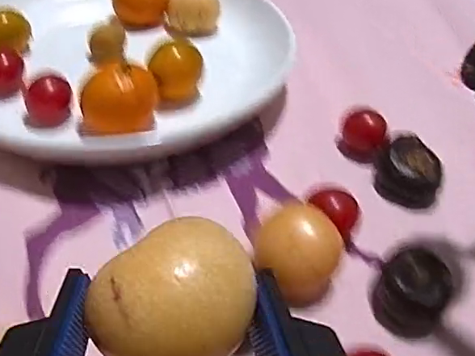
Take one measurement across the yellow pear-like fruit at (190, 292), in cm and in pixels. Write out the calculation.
True span ≈ 3.8 cm
Edges: (104, 355), (247, 253)
Apparent span = sqrt((247 - 104)^2 + (355 - 253)^2) = 176 px
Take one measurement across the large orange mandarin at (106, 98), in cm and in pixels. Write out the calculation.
True span ≈ 4.5 cm
Edges: (79, 100), (158, 95)
Apparent span = sqrt((158 - 79)^2 + (100 - 95)^2) = 79 px
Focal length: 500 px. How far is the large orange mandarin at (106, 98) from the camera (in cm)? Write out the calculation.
Depth = focal length * true span / apparent span = 500 * 4.5 / 79 = 28.5 cm
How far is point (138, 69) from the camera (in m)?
0.280
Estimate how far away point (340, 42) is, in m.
0.403
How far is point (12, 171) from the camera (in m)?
0.282
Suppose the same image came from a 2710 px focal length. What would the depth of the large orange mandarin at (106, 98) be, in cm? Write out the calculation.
Depth = focal length * true span / apparent span = 2710 * 4.5 / 79 = 154.4 cm
